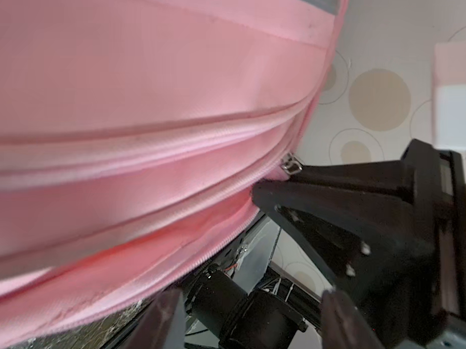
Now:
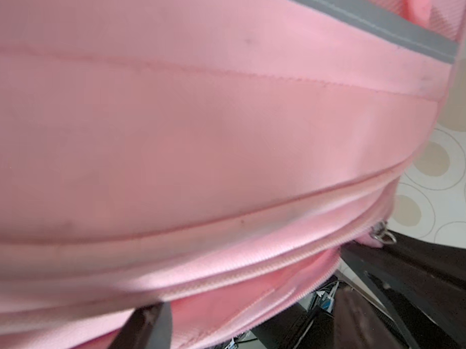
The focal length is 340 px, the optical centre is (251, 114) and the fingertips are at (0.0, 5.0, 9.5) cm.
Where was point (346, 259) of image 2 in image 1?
[258, 198]
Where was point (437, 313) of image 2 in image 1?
[338, 214]
